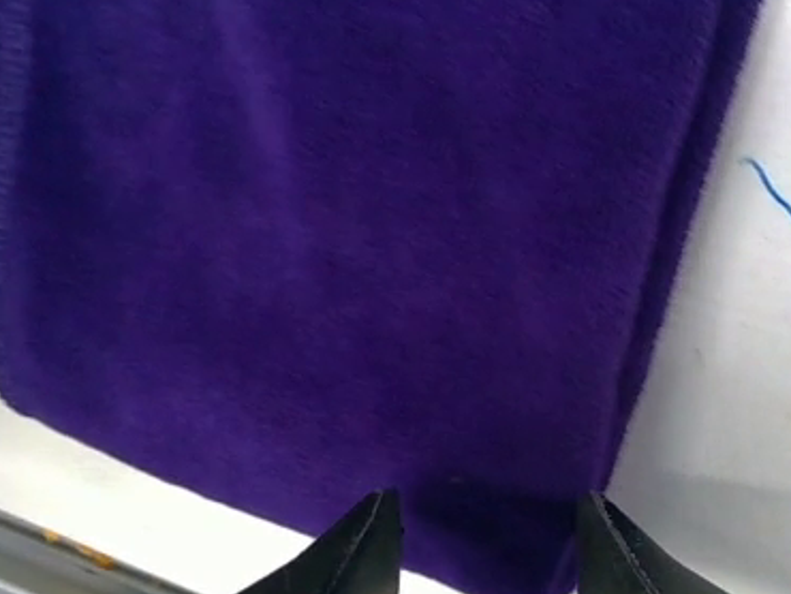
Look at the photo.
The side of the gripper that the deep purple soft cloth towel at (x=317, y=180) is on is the left.
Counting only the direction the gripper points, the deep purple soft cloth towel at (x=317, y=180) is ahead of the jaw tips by 4.7 cm.
